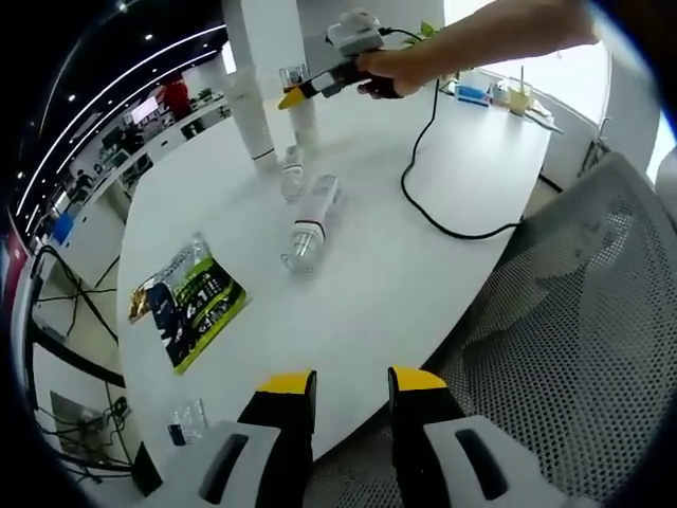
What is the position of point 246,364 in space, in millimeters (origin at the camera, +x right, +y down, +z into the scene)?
(-84, 80, 159)

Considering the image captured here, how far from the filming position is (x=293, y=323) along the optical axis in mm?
177

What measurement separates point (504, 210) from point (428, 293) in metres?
0.170

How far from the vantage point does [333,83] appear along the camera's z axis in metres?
0.228

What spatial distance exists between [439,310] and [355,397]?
9.4 cm

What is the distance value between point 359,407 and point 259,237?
200mm

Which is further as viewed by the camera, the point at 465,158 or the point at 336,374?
the point at 465,158

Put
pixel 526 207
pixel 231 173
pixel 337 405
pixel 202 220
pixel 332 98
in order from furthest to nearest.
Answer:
pixel 332 98 > pixel 231 173 > pixel 202 220 > pixel 526 207 > pixel 337 405

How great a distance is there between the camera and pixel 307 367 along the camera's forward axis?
0.155 m

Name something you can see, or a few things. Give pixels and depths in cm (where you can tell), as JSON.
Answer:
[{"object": "small sachet", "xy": [188, 418], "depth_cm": 12.7}, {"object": "clear-capped bottle", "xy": [307, 221]}, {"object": "round white table", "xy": [423, 274], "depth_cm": 19.0}, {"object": "black cable", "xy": [403, 187]}, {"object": "green packet", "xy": [197, 296], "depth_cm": 19.7}, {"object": "mesh chair", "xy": [571, 349]}]

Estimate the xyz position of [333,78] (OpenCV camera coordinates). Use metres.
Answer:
(-0.021, -0.258, 0.224)

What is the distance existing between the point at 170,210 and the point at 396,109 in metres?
0.594

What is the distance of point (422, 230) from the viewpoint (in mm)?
220

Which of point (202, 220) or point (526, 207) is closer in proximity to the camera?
point (526, 207)

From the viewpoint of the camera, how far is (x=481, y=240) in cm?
20.5

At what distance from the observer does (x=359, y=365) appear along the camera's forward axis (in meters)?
0.153

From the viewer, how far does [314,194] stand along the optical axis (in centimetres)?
22.8

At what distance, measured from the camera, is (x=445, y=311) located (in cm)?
16.8
